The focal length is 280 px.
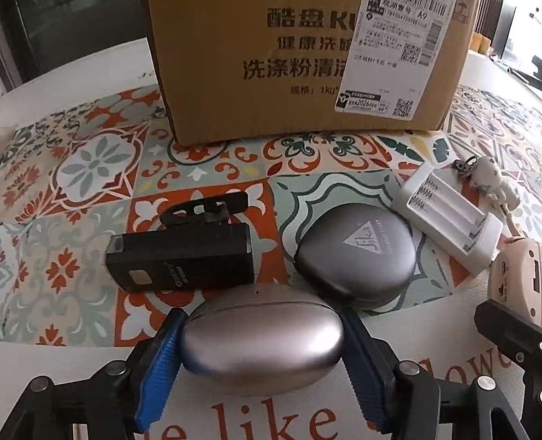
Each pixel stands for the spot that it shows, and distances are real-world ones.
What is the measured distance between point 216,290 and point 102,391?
0.09 m

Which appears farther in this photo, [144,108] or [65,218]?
[144,108]

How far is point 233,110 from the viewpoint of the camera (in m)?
0.18

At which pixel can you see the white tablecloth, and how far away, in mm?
[265, 435], 96 mm

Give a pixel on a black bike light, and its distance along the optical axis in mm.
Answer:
[185, 260], 120 mm

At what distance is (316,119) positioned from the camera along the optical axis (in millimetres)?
200

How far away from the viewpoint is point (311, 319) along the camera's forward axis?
0.09 m

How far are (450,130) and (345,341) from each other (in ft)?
0.84

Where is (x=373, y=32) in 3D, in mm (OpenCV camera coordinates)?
(67, -124, 148)

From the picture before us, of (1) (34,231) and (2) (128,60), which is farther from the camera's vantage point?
(2) (128,60)

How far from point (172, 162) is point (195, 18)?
0.11 m

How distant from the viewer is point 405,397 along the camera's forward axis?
0.194 ft

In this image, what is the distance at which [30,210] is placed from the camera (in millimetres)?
174

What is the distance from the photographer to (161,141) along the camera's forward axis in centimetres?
21.7

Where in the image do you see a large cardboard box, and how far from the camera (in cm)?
(306,38), 14.8 cm

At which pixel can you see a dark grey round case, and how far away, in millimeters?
[354, 261], 120 millimeters

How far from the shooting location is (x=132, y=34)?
0.49m

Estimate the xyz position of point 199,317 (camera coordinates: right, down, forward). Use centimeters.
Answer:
(-2.6, 3.5, 9.5)

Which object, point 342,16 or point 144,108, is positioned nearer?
point 342,16

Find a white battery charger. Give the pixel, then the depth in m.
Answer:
(447,214), 0.164 m

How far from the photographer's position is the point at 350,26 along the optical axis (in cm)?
14.3

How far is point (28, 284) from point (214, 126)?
0.17 m

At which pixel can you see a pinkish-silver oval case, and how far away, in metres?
(262, 345), 0.087 metres
